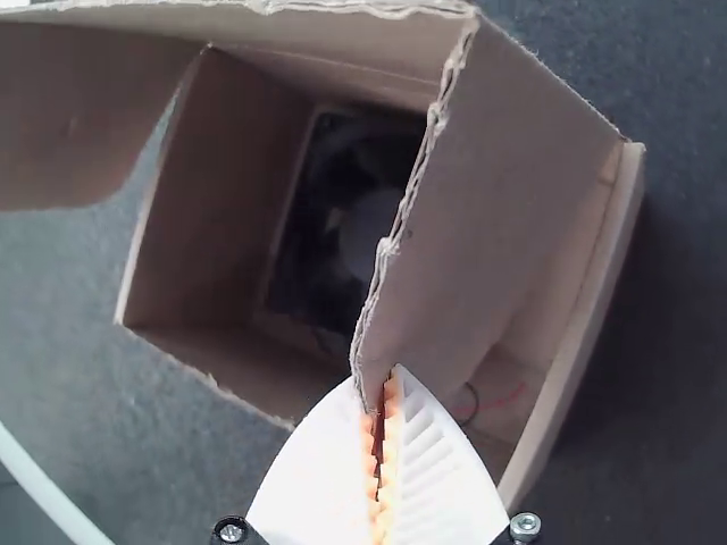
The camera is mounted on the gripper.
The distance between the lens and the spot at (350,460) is 11.9 cm.
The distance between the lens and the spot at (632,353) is 24.0 cm.
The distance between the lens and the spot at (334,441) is 12.4 cm.
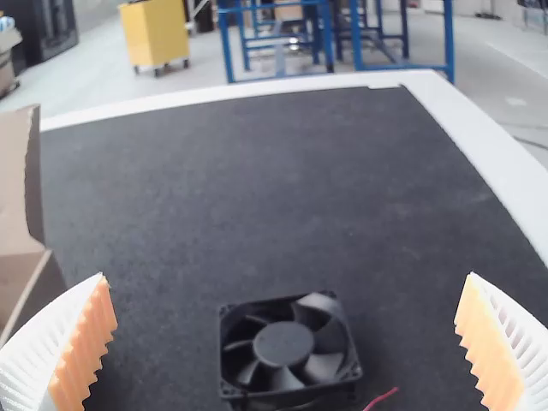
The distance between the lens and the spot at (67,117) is 105.6 cm.
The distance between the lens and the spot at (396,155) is 62.9 cm.
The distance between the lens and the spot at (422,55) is 384.1 cm.
